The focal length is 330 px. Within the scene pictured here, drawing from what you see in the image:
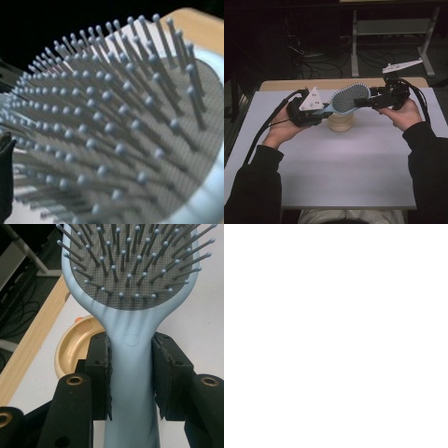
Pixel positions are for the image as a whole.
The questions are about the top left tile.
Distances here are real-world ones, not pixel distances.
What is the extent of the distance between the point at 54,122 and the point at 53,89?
0.58 inches

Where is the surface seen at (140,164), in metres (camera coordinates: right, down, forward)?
(0.008, 0.015, 0.090)

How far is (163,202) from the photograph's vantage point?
0.084 meters

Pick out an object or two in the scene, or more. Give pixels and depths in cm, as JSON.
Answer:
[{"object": "hairbrush", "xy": [145, 152], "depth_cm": 9.0}]

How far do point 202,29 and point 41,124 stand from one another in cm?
53.6

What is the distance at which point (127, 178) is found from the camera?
0.089 metres

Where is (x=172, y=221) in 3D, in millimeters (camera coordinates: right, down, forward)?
(15, 27, 81)

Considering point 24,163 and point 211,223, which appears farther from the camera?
point 24,163

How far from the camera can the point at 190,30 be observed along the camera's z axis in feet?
1.992

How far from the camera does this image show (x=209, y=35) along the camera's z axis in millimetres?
581

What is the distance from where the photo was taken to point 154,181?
0.086m

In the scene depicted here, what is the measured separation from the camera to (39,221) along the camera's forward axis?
35.6 centimetres

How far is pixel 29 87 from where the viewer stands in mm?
144

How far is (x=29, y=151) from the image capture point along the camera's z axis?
0.120m

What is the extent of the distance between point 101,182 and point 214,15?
1.531 meters

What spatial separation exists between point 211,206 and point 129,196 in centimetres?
2.1

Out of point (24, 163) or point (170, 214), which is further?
point (24, 163)
